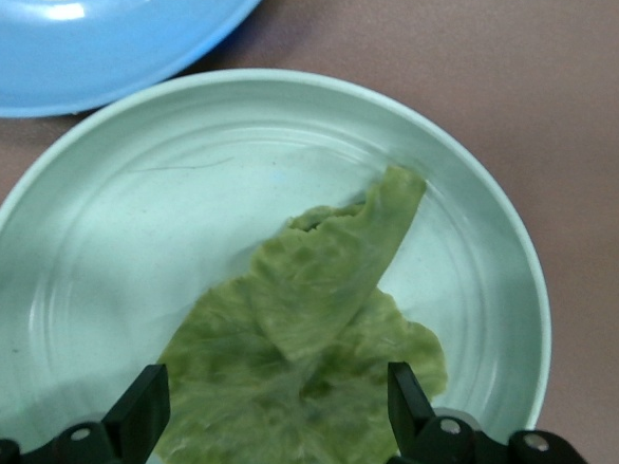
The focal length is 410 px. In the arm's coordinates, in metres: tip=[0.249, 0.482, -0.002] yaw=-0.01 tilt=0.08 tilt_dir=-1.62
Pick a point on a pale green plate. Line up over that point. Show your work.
Pale green plate: pixel (92, 178)
Spot straight below the gripper: (278, 371)
Gap right in the picture ≈ -0.060 m
Gap up in the picture ≈ 0.079 m
Picture right, in the arm's axes = (cos(yaw), sin(yaw)) = (cos(-0.01), sin(-0.01)) = (1.000, -0.010)
Picture up, in the arm's axes = (-sin(yaw), cos(yaw)) = (0.010, 1.000)
Move = gap right × picture right + gap up × picture up = -0.060 × (1.000, -0.010) + 0.079 × (0.010, 1.000) = (-0.059, 0.080) m
Target = tip + move = (0.249, 0.482) + (-0.059, 0.080) = (0.190, 0.562) m
Length of the move = √((-0.059)² + 0.080²) = 0.099 m
Lined up before moving (within 0.02 m)? 0.099 ≥ 0.02, so no
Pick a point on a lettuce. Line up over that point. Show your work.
Lettuce: pixel (304, 337)
Spot straight below the gripper: (278, 371)
Gap right in the picture ≈ 0.011 m
Gap up in the picture ≈ 0.021 m
Picture right, in the arm's axes = (cos(yaw), sin(yaw)) = (cos(-0.01), sin(-0.01)) = (1.000, -0.010)
Picture up, in the arm's axes = (-sin(yaw), cos(yaw)) = (0.010, 1.000)
Move = gap right × picture right + gap up × picture up = 0.011 × (1.000, -0.010) + 0.021 × (0.010, 1.000) = (0.011, 0.021) m
Target = tip + move = (0.249, 0.482) + (0.011, 0.021) = (0.260, 0.503) m
Length of the move = √(0.011² + 0.021²) = 0.024 m
Lined up before moving (within 0.02 m)? 0.024 ≥ 0.02, so no
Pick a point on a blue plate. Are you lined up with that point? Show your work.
Blue plate: pixel (104, 20)
Spot straight below the gripper: (278, 371)
Gap right in the picture ≈ -0.056 m
Gap up in the picture ≈ 0.132 m
Picture right, in the arm's axes = (cos(yaw), sin(yaw)) = (cos(-0.01), sin(-0.01)) = (1.000, -0.010)
Picture up, in the arm's axes = (-sin(yaw), cos(yaw)) = (0.010, 1.000)
Move = gap right × picture right + gap up × picture up = -0.056 × (1.000, -0.010) + 0.132 × (0.010, 1.000) = (-0.055, 0.133) m
Target = tip + move = (0.249, 0.482) + (-0.055, 0.133) = (0.194, 0.615) m
Length of the move = √((-0.055)² + 0.133²) = 0.144 m
Lined up (within 0.02 m)? 0.144 ≥ 0.02, so no
